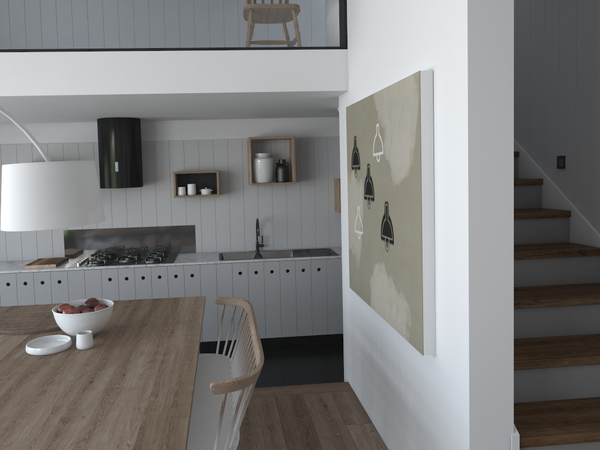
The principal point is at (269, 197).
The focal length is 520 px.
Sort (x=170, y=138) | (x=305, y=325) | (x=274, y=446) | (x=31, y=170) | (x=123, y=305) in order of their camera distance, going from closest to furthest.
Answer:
(x=31, y=170), (x=274, y=446), (x=123, y=305), (x=305, y=325), (x=170, y=138)

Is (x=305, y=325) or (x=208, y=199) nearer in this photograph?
(x=305, y=325)

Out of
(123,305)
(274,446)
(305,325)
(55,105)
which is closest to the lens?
(274,446)

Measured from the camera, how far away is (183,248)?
17.9ft

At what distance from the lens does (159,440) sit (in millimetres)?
1692

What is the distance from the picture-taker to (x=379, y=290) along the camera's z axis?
284cm

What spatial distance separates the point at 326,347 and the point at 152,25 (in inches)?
131

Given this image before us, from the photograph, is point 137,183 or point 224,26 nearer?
point 224,26

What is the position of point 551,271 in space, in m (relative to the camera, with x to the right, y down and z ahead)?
(1.55, 0.41, 2.85)

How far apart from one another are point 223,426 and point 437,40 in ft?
6.32

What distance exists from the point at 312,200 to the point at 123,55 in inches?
107

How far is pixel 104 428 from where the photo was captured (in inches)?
70.3

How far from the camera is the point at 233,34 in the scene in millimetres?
3604

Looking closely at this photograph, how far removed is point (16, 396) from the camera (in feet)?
6.74

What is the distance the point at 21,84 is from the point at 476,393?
3.20 metres

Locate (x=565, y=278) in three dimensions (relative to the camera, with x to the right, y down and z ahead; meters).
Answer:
(1.63, 0.45, 2.86)

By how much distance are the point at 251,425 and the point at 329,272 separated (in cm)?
202

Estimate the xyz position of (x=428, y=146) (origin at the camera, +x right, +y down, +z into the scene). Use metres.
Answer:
(0.67, -0.22, 2.19)

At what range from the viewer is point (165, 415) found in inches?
73.5

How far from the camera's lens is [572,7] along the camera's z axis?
10.1 ft

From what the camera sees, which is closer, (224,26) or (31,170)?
(31,170)

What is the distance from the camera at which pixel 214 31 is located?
11.8ft

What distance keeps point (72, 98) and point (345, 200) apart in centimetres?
207
